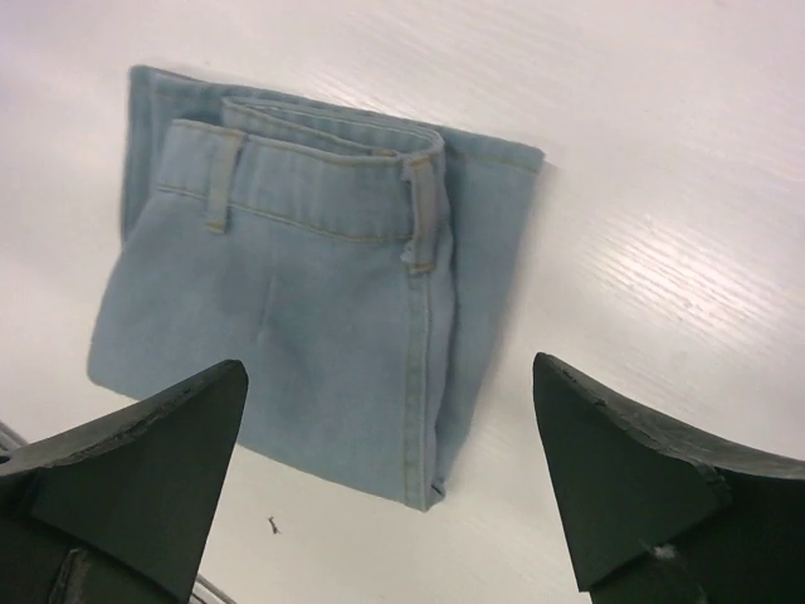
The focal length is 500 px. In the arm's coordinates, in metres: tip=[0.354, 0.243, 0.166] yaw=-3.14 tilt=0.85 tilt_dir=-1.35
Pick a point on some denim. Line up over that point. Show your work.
Denim: at (328, 246)
Spot straight below the gripper: (452, 329)
Error right in the picture ~ -0.070 m
Error up in the picture ~ 0.047 m
Picture right, in the arm's axes = (cos(yaw), sin(yaw)) = (cos(-3.14), sin(-3.14)) = (-1.000, -0.002)
Picture up, in the arm's axes = (-sin(yaw), cos(yaw)) = (0.002, -1.000)
Move = error right * picture right + error up * picture up = -0.070 * (-1.000, -0.002) + 0.047 * (0.002, -1.000) = (0.070, -0.047) m
Target = tip + move = (0.354, 0.243) + (0.070, -0.047) = (0.424, 0.196) m
Length of the move = sqrt(0.070**2 + (-0.047)**2) = 0.084 m
Lined up before moving (within 0.02 m)? 0.084 >= 0.02, so no
